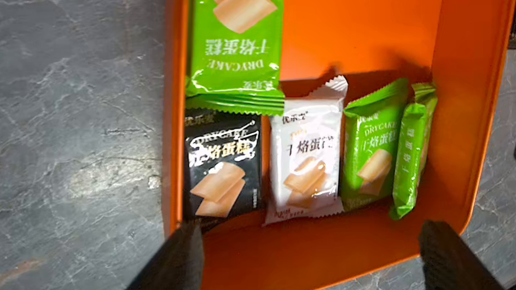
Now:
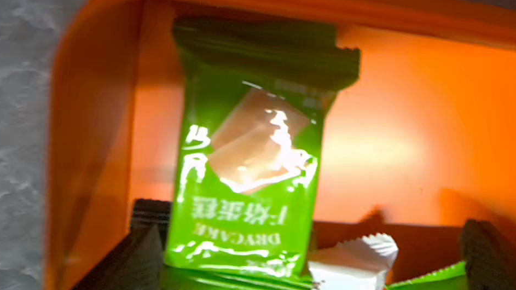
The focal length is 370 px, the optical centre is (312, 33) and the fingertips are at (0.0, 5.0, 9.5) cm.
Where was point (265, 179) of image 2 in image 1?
[251, 21]
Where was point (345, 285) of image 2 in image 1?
[319, 112]
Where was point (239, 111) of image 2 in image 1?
out of view
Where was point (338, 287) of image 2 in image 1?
[316, 113]
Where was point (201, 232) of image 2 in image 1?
[212, 66]
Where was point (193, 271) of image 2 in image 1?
[210, 95]
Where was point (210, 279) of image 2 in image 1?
[222, 101]
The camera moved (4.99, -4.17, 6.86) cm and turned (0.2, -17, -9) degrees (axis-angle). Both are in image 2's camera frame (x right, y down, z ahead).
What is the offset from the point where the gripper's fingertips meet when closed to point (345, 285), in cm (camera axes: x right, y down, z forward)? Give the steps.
Match in image 1: (319, 112)
Lens distortion: small
Corrected for the turn = (319, 112) rotated by (-0.2, 17, 9) degrees = (419, 126)
Shift in y = 126 - 285 = -159 px
Pixels from centre = 126 - 33 = 93 px
Depth = (focal length × move down - pixels from centre × move ahead) / shift = (370 × (-4.17) - 93 × 6.86) / (-159) = (-1542.9 - 637.98) / (-159) = -2180.88 / (-159) = 13.7 cm
Right of the camera ≈ 1.2 cm
Down from the camera ≈ 8.8 cm
From the fingertips = (right, down, depth) - fingertips = (1.2, 8.8, 13.7) - (0.0, 5.0, 9.5) = (1.2, 3.8, 4.2) cm
Is that point where the fingertips would close? no
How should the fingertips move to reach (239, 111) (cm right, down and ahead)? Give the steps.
Match in image 1: out of view, so can't triangulate
Depth by eye ≈ 11.3 cm
Right of the camera = (x - centre x) × depth / focal length = (239 - 312) × 11.3 / 370 = -2.2 cm
Down from the camera = (y - centre y) × depth / focal length = (111 - 33) × 11.3 / 370 = 2.4 cm
From the fingertips = (right, down, depth) - fingertips = (-2.2, 2.4, 11.3) - (0.0, 5.0, 9.5) = (-2.2, -2.6, 1.8) cm
Is that point where the fingertips would close? no
